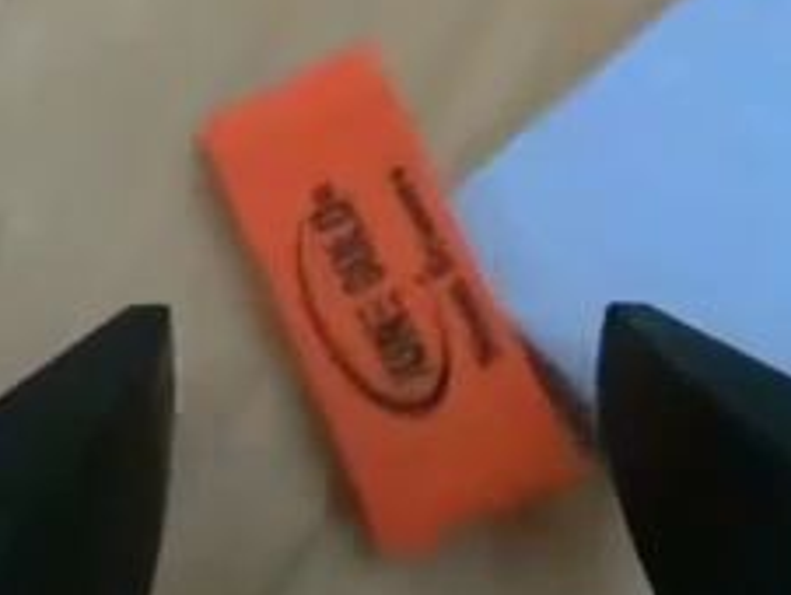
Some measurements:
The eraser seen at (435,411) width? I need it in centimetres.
Approximately 2.1 cm.
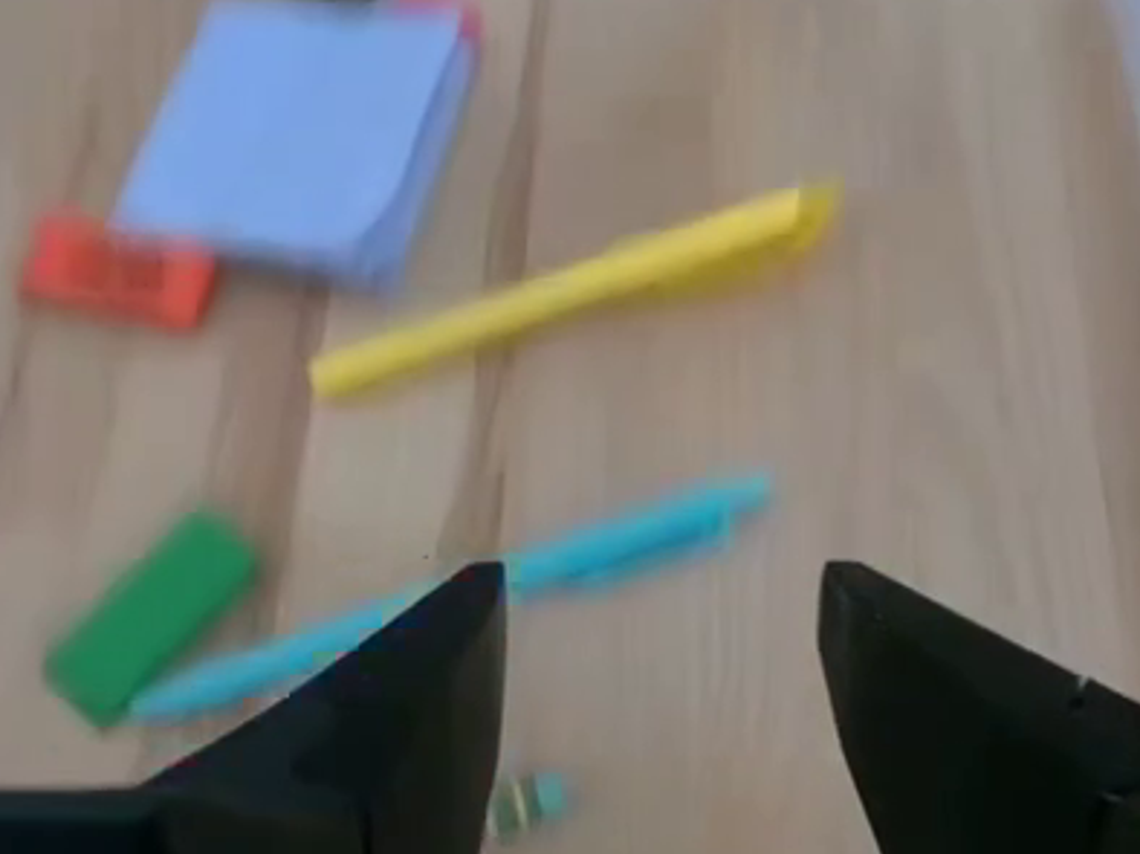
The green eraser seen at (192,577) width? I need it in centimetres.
Approximately 2.2 cm.
